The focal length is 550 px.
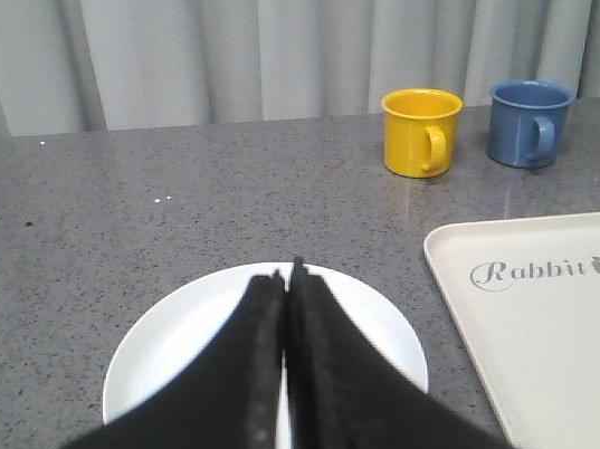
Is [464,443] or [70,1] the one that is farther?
[70,1]

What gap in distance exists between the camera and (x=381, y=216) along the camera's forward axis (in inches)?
19.29

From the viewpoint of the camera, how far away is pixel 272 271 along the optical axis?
0.40 metres

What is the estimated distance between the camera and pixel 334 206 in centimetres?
50.8

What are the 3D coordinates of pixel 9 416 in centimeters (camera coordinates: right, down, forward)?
(-16.9, 11.1, 32.5)

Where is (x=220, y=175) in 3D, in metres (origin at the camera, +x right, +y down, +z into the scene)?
(-0.082, -0.050, 0.565)

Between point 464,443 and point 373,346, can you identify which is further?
point 373,346

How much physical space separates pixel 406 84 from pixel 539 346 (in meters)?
0.42

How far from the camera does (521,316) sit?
372 mm

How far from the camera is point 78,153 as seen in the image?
62.6cm

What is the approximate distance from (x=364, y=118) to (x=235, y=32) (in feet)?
0.62

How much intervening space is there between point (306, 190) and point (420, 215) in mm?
113

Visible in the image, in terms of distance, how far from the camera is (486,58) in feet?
2.18

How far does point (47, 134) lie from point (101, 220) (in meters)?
0.25

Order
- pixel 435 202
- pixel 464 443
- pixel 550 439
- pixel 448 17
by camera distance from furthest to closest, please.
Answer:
pixel 448 17 → pixel 435 202 → pixel 550 439 → pixel 464 443

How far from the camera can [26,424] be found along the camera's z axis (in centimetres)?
32.0

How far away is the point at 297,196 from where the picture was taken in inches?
20.71

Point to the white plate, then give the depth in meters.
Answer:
[189,331], 0.374 meters
